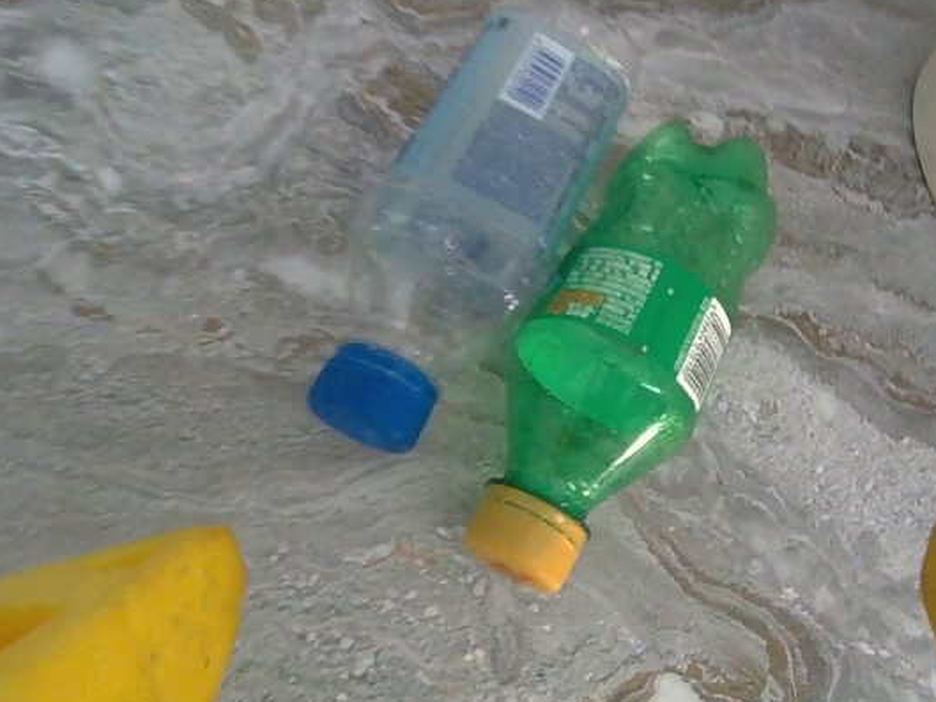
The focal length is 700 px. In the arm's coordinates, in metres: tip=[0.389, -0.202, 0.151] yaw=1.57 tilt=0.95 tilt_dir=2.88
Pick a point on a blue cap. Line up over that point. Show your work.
Blue cap: pixel (370, 393)
Spot straight below the gripper: (430, 607)
Error right in the image ≈ -0.026 m
Error up in the image ≈ 0.048 m
Image right, in the arm's axes = (cos(yaw), sin(yaw)) = (cos(1.57), sin(1.57)) = (0.001, 1.000)
Image up, in the arm's axes = (-sin(yaw), cos(yaw)) = (-1.000, 0.001)
Move = error right × image right + error up × image up = -0.026 × (0.001, 1.000) + 0.048 × (-1.000, 0.001) = (-0.048, -0.026) m
Goal = tip + move = (0.389, -0.202) + (-0.048, -0.026) = (0.341, -0.228) m
Distance to move = √((-0.048)² + (-0.026)²) = 0.055 m
Lined up before the move (within 0.02 m)? 0.055 ≥ 0.02, so no
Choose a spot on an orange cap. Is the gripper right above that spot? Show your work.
Orange cap: pixel (519, 534)
Spot straight below the gripper: (430, 607)
Error right in the image ≈ 0.015 m
Error up in the image ≈ 0.015 m
Image right, in the arm's axes = (cos(yaw), sin(yaw)) = (cos(1.57), sin(1.57)) = (0.001, 1.000)
Image up, in the arm's axes = (-sin(yaw), cos(yaw)) = (-1.000, 0.001)
Move = error right × image right + error up × image up = 0.015 × (0.001, 1.000) + 0.015 × (-1.000, 0.001) = (-0.015, 0.015) m
Goal = tip + move = (0.389, -0.202) + (-0.015, 0.015) = (0.374, -0.187) m
Distance to move = √((-0.015)² + 0.015²) = 0.021 m
Lined up (within 0.02 m)? 0.021 ≥ 0.02, so no
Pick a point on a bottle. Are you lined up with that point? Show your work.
Bottle: pixel (618, 352)
Spot straight below the gripper: (430, 607)
Error right in the image ≈ 0.036 m
Error up in the image ≈ 0.062 m
Image right, in the arm's axes = (cos(yaw), sin(yaw)) = (cos(1.57), sin(1.57)) = (0.001, 1.000)
Image up, in the arm's axes = (-sin(yaw), cos(yaw)) = (-1.000, 0.001)
Move = error right × image right + error up × image up = 0.036 × (0.001, 1.000) + 0.062 × (-1.000, 0.001) = (-0.062, 0.036) m
Goal = tip + move = (0.389, -0.202) + (-0.062, 0.036) = (0.327, -0.166) m
Distance to move = √((-0.062)² + 0.036²) = 0.072 m
Lined up (within 0.02 m)? 0.072 ≥ 0.02, so no
